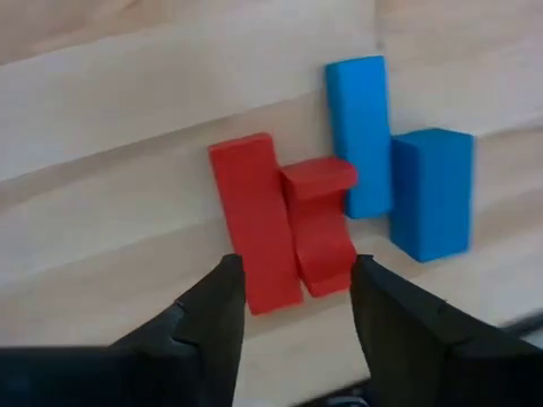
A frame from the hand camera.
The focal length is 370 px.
[request] Does the blue block at pixel [354, 75] measure less than 1 cm from side to side? Return JSON.
[reply] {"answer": false}
[request] How long is the blue block at pixel [354, 75] in actual size (centimetres)? Return JSON.
[reply] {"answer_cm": 7.6}
[request] Would a ruler show the red block at pixel [246, 169] as wider than 1.5 cm? Return JSON.
[reply] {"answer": true}
[request] Give an estimate of the distance between the blue block at pixel [354, 75] and the red block at pixel [246, 169]. I need it in centimetres. Return JSON.
[reply] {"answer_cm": 6.4}
